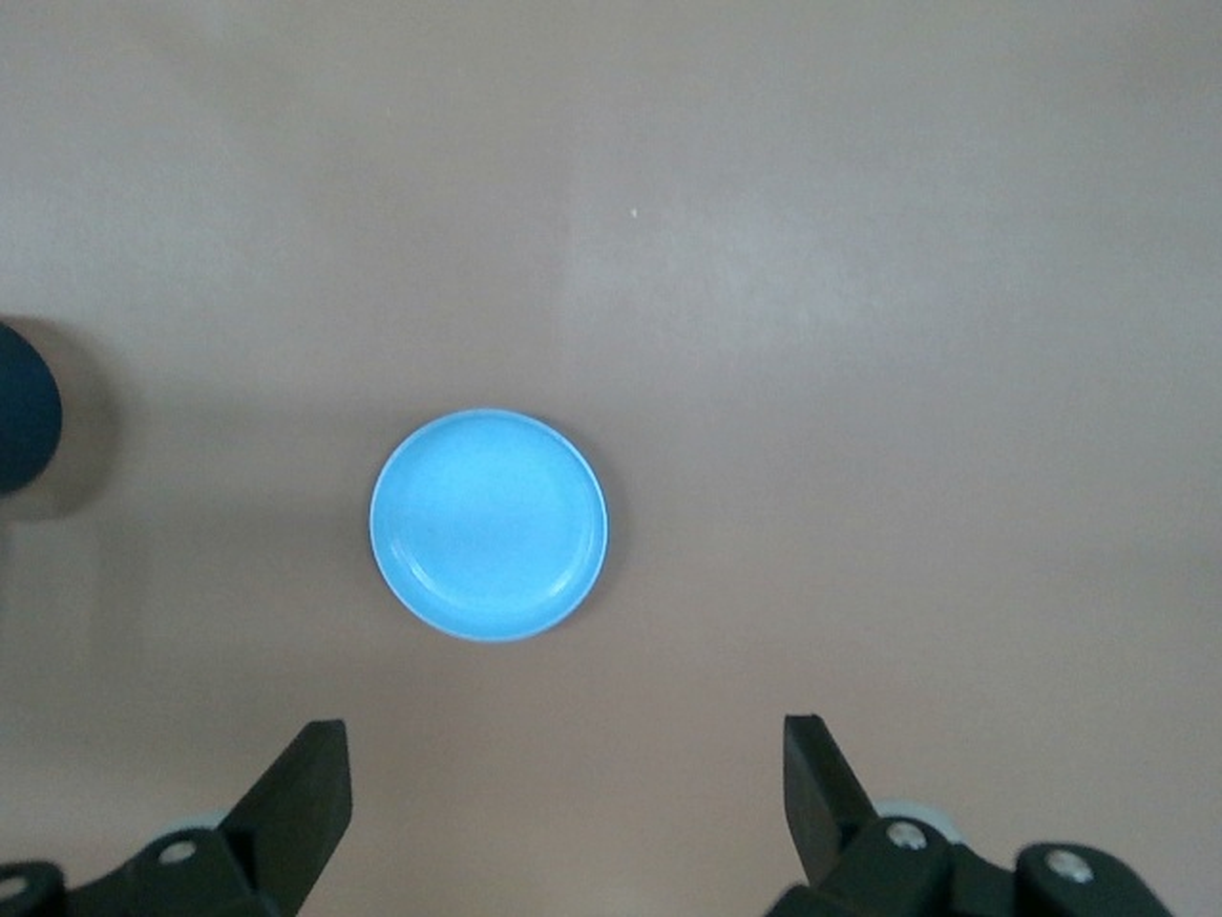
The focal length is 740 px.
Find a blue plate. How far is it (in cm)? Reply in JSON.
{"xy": [489, 507], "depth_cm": 62.9}
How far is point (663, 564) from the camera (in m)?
0.65
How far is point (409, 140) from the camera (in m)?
0.59
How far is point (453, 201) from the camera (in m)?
0.59
